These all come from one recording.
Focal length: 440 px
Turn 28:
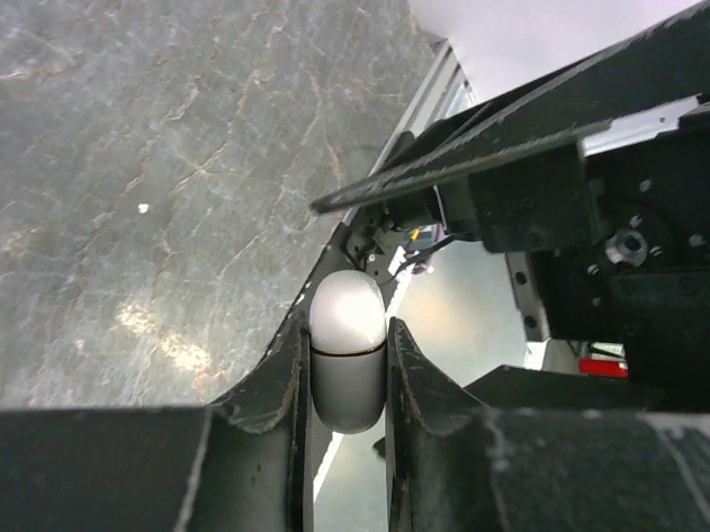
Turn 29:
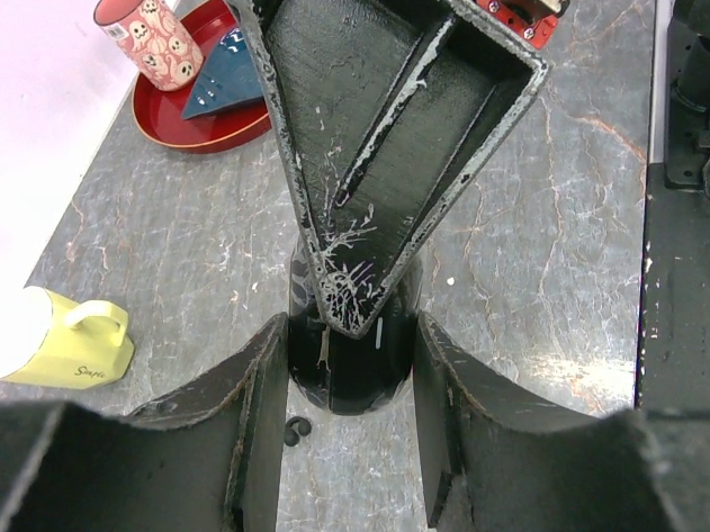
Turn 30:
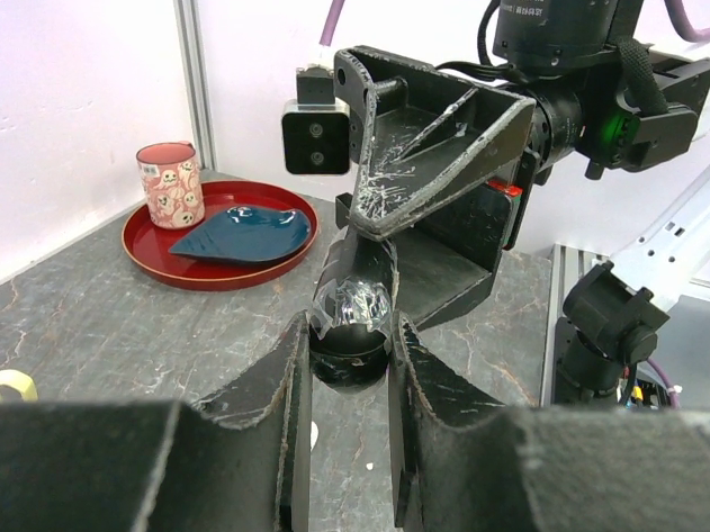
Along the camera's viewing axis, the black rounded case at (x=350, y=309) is one hundred nineteen millimetres out.
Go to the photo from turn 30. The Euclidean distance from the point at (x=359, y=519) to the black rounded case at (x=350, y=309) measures three hundred thirty-nine millimetres.
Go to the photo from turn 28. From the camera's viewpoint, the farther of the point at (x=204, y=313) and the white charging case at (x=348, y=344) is the point at (x=204, y=313).
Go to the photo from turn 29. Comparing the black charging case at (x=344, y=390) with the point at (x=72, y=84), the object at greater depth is the point at (x=72, y=84).
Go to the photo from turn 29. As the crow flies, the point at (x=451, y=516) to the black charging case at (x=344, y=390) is forty-nine millimetres.
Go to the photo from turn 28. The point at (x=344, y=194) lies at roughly one hundred thirty-eight millimetres from the camera.
